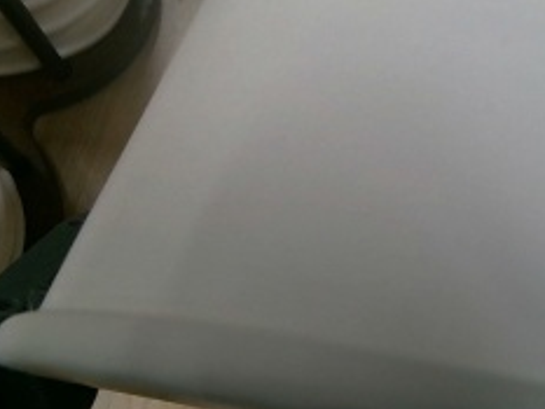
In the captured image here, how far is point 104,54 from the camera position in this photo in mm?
187

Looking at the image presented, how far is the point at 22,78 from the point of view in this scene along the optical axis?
181 millimetres

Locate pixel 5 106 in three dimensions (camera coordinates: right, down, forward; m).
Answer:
(-0.092, -0.034, 0.180)

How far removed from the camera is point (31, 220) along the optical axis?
169 millimetres

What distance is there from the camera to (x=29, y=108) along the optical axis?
182mm

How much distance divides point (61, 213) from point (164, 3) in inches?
3.68

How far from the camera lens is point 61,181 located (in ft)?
0.607

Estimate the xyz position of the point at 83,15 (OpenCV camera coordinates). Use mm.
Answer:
(-62, -62, 172)

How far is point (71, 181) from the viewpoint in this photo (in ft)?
0.608

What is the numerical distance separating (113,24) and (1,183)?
0.232 ft

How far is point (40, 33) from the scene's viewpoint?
161mm

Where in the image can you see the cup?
(450, 199)

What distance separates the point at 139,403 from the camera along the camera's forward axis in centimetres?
16.7

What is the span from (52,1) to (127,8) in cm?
3.8
